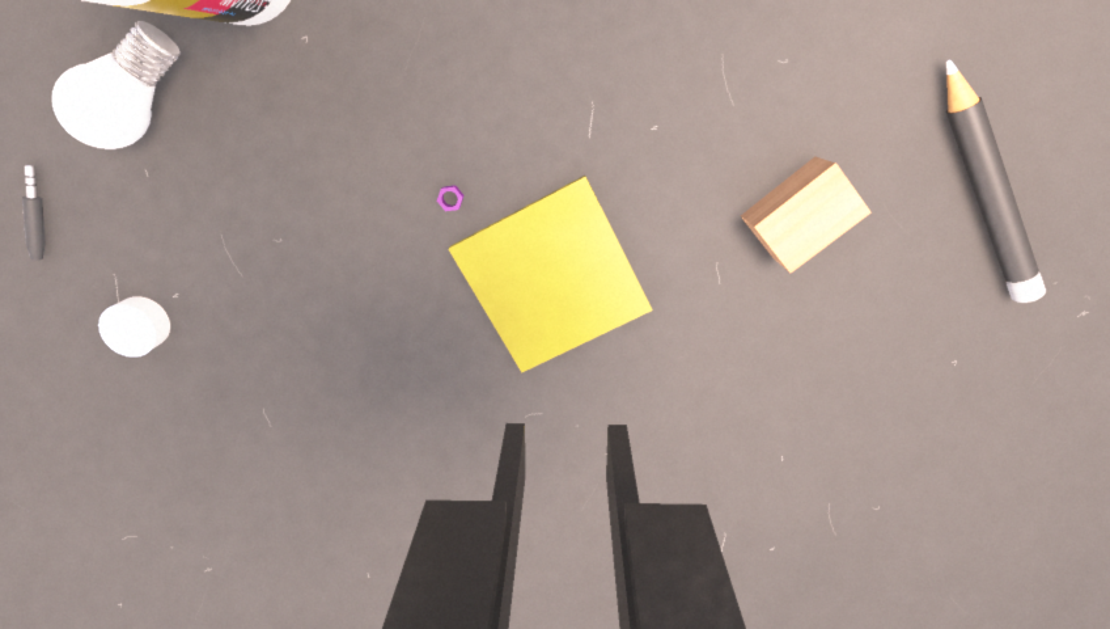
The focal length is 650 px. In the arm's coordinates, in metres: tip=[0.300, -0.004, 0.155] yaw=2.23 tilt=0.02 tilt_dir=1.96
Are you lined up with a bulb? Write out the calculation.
Bulb: at (115, 89)
Spot straight below the gripper: (562, 273)
Gap right in the picture ≈ -0.166 m
Gap up in the picture ≈ 0.075 m
Picture right, in the arm's axes = (cos(yaw), sin(yaw)) = (cos(2.23), sin(2.23)) = (-0.612, 0.790)
Picture up, in the arm's axes = (-sin(yaw), cos(yaw)) = (-0.790, -0.612)
Move = gap right × picture right + gap up × picture up = -0.166 × (-0.612, 0.790) + 0.075 × (-0.790, -0.612) = (0.042, -0.177) m
Target = tip + move = (0.300, -0.004) + (0.042, -0.177) = (0.342, -0.181) m
Distance to move = √(0.042² + (-0.177)²) = 0.182 m
Lined up (within 0.02 m)? 0.182 ≥ 0.02, so no
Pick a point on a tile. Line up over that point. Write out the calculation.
Tile: at (551, 275)
Spot straight below the gripper: (562, 273)
Gap right in the picture ≈ -0.005 m
Gap up in the picture ≈ -0.001 m
Picture right, in the arm's axes = (cos(yaw), sin(yaw)) = (cos(2.23), sin(2.23)) = (-0.612, 0.790)
Picture up, in the arm's axes = (-sin(yaw), cos(yaw)) = (-0.790, -0.612)
Move = gap right × picture right + gap up × picture up = -0.005 × (-0.612, 0.790) + (-0.001) × (-0.790, -0.612) = (0.004, -0.003) m
Target = tip + move = (0.300, -0.004) + (0.004, -0.003) = (0.304, -0.007) m
Distance to move = √(0.004² + (-0.003)²) = 0.005 m
Lined up to begin with (within 0.02 m)? 0.005 < 0.02, so yes
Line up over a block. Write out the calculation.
Block: at (805, 212)
Spot straight below the gripper: (562, 273)
Gap right in the picture ≈ 0.095 m
Gap up in the picture ≈ 0.030 m
Picture right, in the arm's axes = (cos(yaw), sin(yaw)) = (cos(2.23), sin(2.23)) = (-0.612, 0.790)
Picture up, in the arm's axes = (-sin(yaw), cos(yaw)) = (-0.790, -0.612)
Move = gap right × picture right + gap up × picture up = 0.095 × (-0.612, 0.790) + 0.030 × (-0.790, -0.612) = (-0.082, 0.057) m
Target = tip + move = (0.300, -0.004) + (-0.082, 0.057) = (0.218, 0.053) m
Distance to move = √((-0.082)² + 0.057²) = 0.100 m
Lined up to begin with (within 0.02 m)? 0.100 ≥ 0.02, so no
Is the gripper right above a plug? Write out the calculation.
Plug: at (33, 216)
Spot straight below the gripper: (562, 273)
Gap right in the picture ≈ -0.225 m
Gap up in the picture ≈ 0.024 m
Picture right, in the arm's axes = (cos(yaw), sin(yaw)) = (cos(2.23), sin(2.23)) = (-0.612, 0.790)
Picture up, in the arm's axes = (-sin(yaw), cos(yaw)) = (-0.790, -0.612)
Move = gap right × picture right + gap up × picture up = -0.225 × (-0.612, 0.790) + 0.024 × (-0.790, -0.612) = (0.119, -0.192) m
Target = tip + move = (0.300, -0.004) + (0.119, -0.192) = (0.419, -0.196) m
Distance to move = √(0.119² + (-0.192)²) = 0.226 m
Lined up (within 0.02 m)? 0.226 ≥ 0.02, so no
